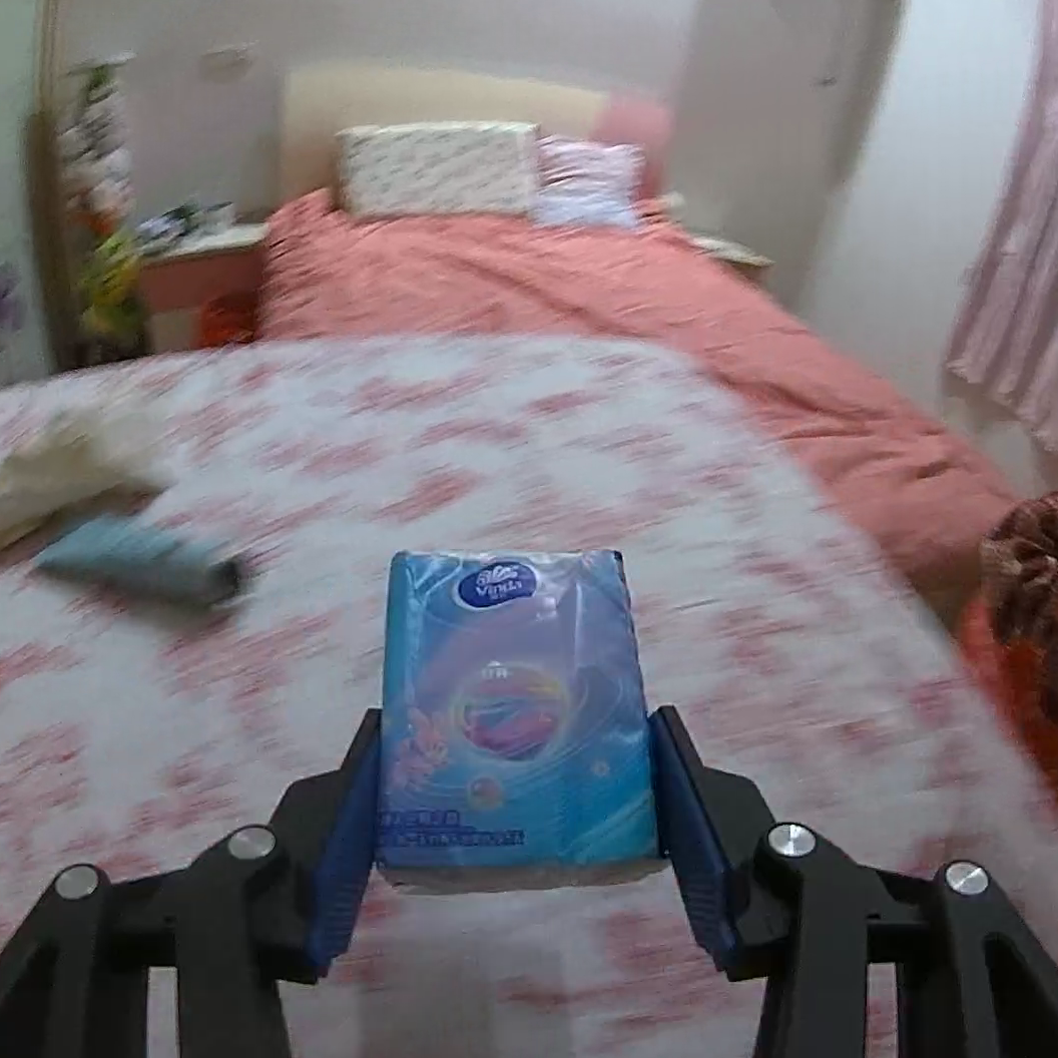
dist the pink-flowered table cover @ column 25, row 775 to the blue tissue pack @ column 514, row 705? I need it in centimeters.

Best guess: 18.2 cm.

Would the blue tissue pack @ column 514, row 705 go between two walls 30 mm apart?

nope

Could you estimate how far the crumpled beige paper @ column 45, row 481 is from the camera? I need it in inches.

It's roughly 8.7 in from the lens.

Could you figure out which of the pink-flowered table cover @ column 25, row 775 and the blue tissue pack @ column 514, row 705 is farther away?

The pink-flowered table cover is the farther one.

